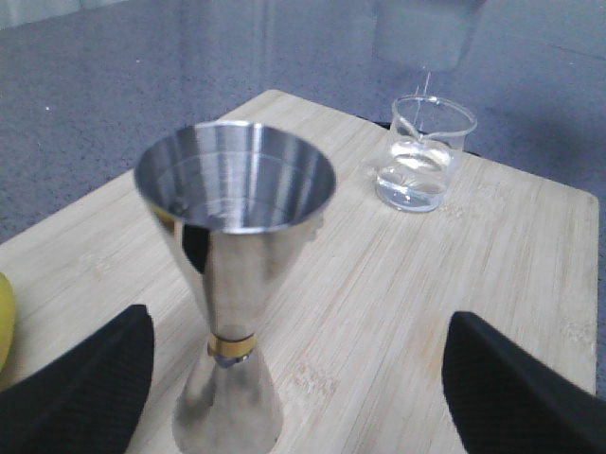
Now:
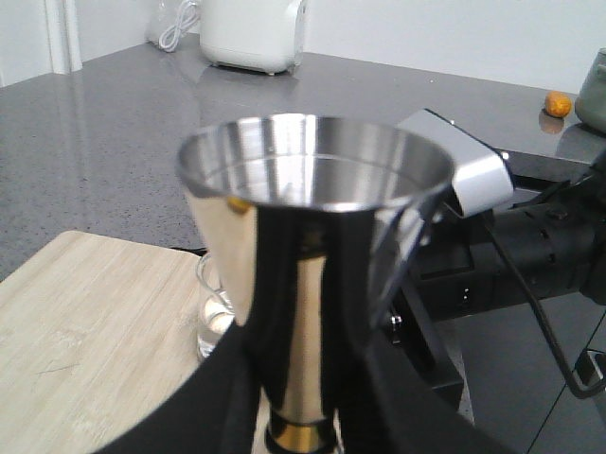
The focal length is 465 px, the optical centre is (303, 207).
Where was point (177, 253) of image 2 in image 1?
[360, 120]
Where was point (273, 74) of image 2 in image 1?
out of view
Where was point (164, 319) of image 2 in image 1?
[348, 163]
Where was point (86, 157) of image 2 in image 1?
[283, 41]
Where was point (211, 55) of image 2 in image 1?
out of view
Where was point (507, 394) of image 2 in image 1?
out of view
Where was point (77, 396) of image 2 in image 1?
hidden
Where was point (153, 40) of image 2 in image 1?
out of view
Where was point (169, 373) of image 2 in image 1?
[352, 198]
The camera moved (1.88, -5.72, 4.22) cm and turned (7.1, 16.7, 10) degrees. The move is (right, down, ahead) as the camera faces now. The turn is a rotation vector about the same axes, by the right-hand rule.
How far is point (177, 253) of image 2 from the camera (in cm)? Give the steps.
Match in image 1: (360, 120)
Lens distortion: small
Without the rotation = (360, 120) rotated by (-7.1, -16.7, -10) degrees = (213, 181)
Shift in y = 181 - 253 = -72 px
Pixels from centre = 181 - 207 = -26 px
Depth = (focal length * move down - pixels from centre * move ahead) / shift = (465 * (-5.72) - (-26) * 4.22) / (-72) = (-2659.8 - (-109.72)) / (-72) = -2550.08 / (-72) = 35.4 cm
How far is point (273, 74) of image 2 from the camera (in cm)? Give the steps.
Match in image 1: out of view, so can't triangulate
Depth by eye: about 99.3 cm
